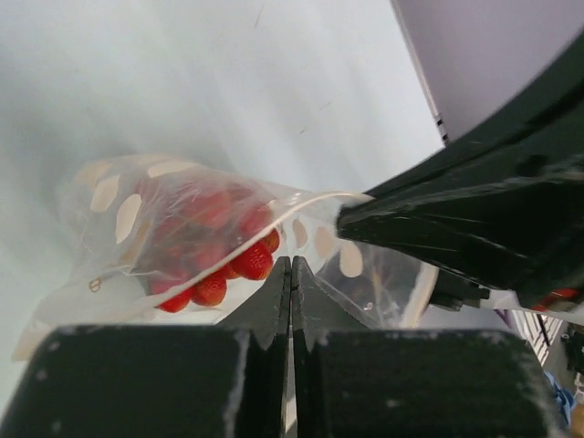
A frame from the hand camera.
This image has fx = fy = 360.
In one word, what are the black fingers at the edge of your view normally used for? Gripping
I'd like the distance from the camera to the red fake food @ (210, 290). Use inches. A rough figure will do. I'd say 11 inches.
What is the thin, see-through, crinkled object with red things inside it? A plastic bag
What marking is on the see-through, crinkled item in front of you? It has pale, off-white oval spots.
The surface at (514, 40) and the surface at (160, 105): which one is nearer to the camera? The surface at (160, 105) is nearer.
